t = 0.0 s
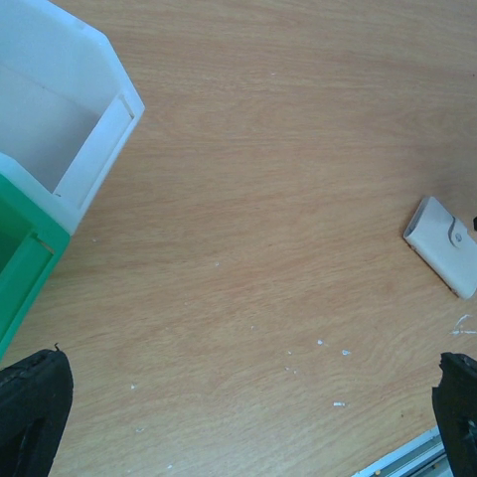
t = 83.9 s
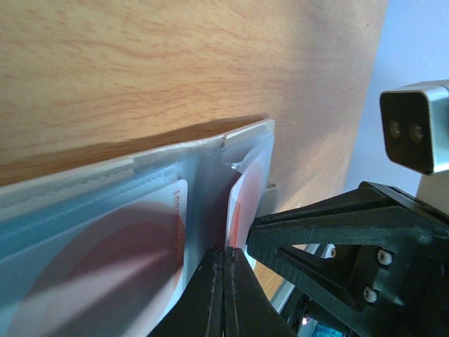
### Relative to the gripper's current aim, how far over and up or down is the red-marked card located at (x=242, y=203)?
0.8 centimetres right, then 0.4 centimetres up.

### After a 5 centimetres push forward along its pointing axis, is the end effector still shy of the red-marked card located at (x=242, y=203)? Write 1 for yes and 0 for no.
0

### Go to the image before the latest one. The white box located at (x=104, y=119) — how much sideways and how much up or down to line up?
10.8 centimetres left, then 2.6 centimetres up.

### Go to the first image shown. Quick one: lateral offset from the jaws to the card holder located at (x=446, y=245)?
21.9 centimetres right.

